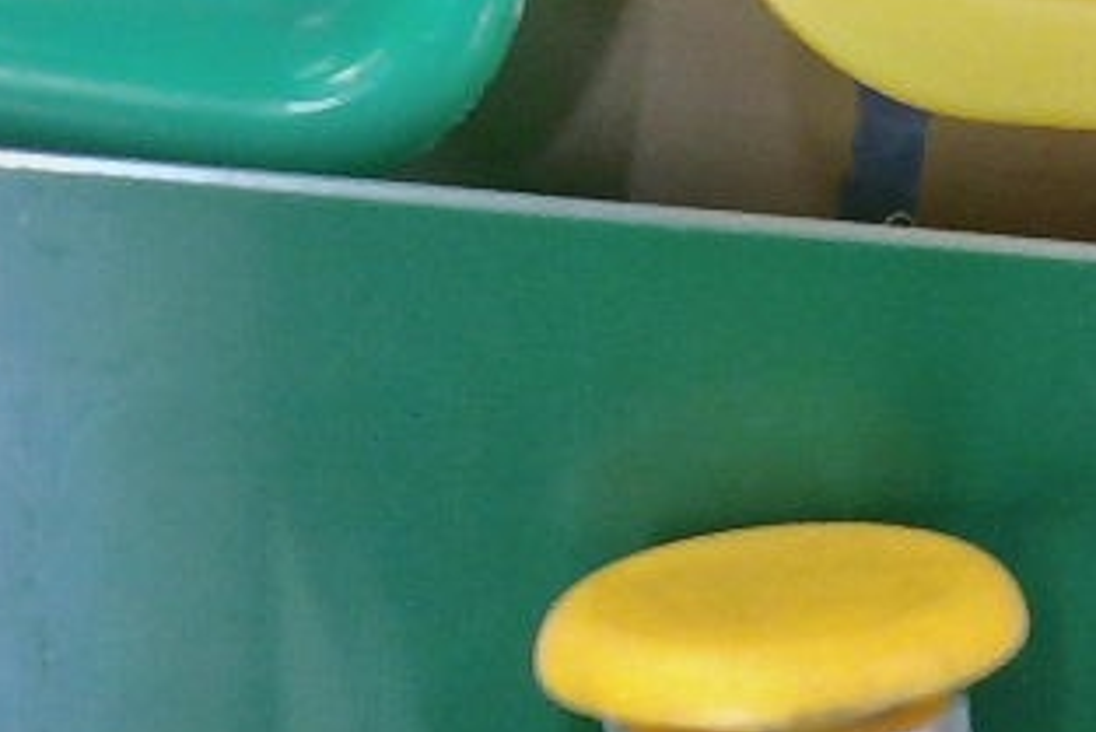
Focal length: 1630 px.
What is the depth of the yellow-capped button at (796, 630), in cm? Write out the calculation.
Actual size ≈ 4.0 cm
Endpoints: (540, 630), (1024, 630)
Size in the image = 1024 - 540 = 484 px
Depth = focal length * actual size / size in the image = 1630 * 4.0 / 484 = 13.5 cm
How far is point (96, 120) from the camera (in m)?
0.186
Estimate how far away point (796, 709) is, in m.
0.123
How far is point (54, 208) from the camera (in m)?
0.140
